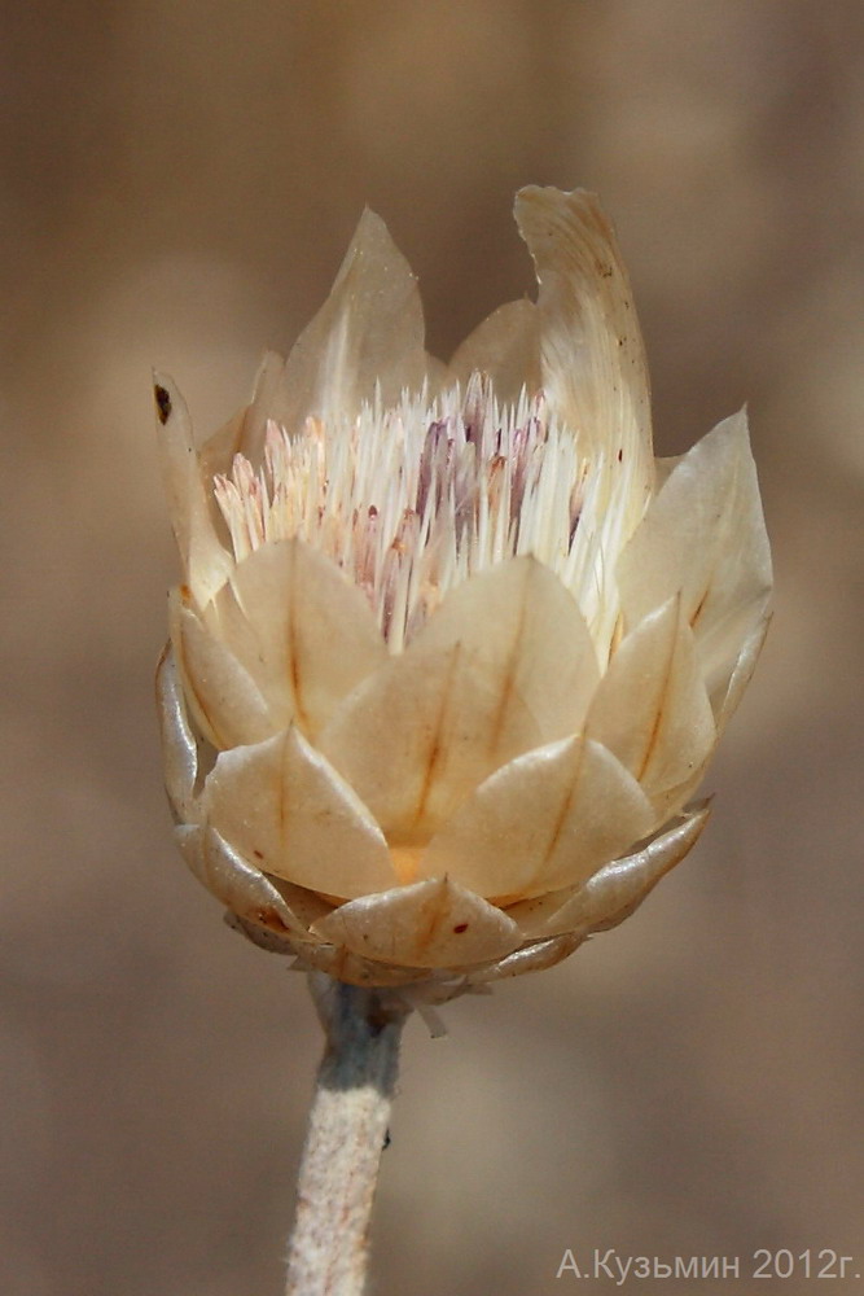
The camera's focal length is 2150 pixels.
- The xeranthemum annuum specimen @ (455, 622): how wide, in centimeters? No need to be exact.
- 1 centimeter
